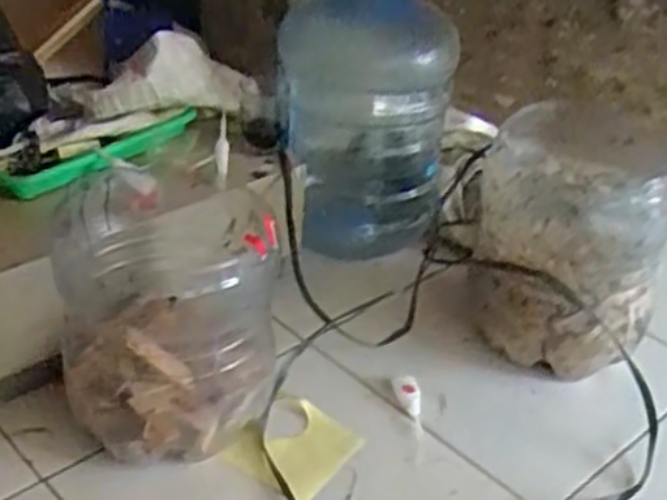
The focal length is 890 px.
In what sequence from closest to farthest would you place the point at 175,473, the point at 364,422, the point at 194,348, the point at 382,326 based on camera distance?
1. the point at 194,348
2. the point at 175,473
3. the point at 364,422
4. the point at 382,326

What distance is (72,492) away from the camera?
3.161 feet

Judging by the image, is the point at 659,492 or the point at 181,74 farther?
the point at 181,74

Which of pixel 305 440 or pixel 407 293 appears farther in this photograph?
pixel 407 293

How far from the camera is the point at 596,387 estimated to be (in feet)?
3.742

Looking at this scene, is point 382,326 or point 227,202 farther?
point 382,326

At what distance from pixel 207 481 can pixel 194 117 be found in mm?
483

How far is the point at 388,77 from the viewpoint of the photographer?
1248 millimetres

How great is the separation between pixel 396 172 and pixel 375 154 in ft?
0.144

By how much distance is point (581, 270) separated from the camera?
1.096 meters

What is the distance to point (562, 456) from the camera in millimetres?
1047

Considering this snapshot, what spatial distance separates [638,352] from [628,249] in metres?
0.199

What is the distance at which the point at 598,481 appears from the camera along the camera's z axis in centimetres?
103.0

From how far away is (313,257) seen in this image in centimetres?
136.1

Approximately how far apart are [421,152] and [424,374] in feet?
1.092

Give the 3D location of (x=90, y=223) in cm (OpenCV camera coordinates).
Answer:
(-27.4, -3.0, 98.8)

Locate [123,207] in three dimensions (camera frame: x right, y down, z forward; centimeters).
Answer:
(-25.0, -5.0, 104.4)

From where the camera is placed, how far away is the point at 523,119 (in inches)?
45.23

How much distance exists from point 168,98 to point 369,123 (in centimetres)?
30.7

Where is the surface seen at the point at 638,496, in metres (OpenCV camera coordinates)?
(0.342, 0.276, 1.004)

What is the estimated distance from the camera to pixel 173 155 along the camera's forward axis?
1.148m

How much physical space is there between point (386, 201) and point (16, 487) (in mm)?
644

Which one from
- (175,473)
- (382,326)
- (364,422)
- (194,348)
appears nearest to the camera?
(194,348)
